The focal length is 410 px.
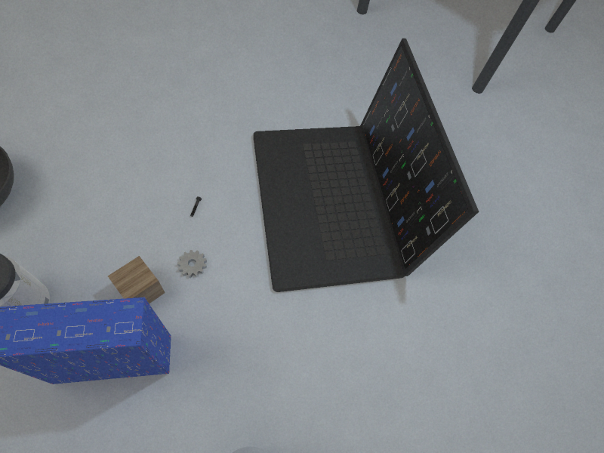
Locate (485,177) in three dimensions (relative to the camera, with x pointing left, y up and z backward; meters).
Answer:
(-0.386, 0.104, -0.865)

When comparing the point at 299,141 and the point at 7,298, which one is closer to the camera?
the point at 7,298

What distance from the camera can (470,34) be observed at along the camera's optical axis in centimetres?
110.6

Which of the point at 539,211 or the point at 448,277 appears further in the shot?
the point at 539,211

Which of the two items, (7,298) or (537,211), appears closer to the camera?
(7,298)

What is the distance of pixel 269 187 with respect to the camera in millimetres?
783

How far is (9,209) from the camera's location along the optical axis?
721 millimetres

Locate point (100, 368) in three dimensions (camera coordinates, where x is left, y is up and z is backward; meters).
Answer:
(0.265, -0.187, -0.539)

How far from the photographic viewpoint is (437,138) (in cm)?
61.4

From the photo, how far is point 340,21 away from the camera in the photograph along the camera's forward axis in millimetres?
1078

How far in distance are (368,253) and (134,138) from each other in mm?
516

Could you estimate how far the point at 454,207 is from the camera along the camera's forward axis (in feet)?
1.896

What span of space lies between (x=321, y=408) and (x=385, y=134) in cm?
49.1

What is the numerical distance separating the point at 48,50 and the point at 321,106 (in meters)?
0.626

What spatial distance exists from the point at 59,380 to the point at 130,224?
0.889 ft

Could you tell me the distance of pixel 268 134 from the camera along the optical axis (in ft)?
2.784

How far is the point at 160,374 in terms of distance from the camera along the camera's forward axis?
613 mm

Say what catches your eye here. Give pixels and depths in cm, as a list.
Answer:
- block (137,281): 62.4 cm
- gear (193,269): 69.1 cm
- laptop (362,189): 80.1 cm
- box (84,340): 45.7 cm
